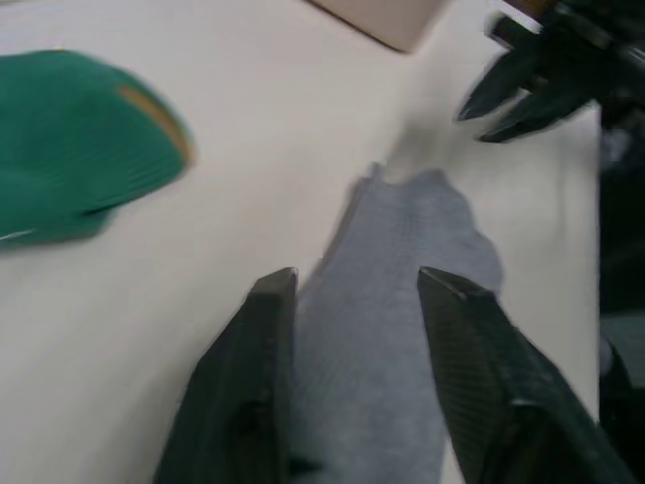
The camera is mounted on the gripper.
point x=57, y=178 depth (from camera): 159 millimetres
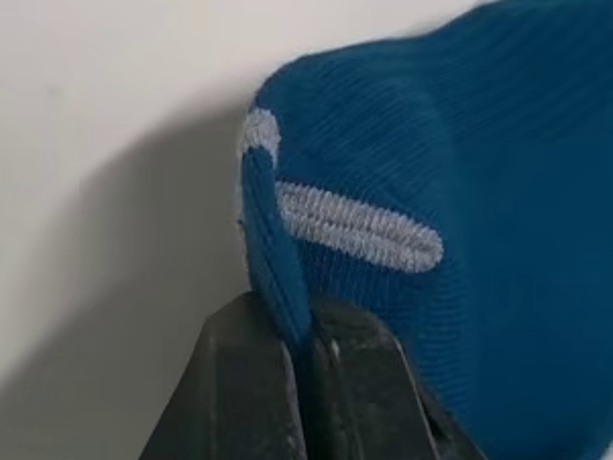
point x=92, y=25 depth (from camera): 144 millimetres
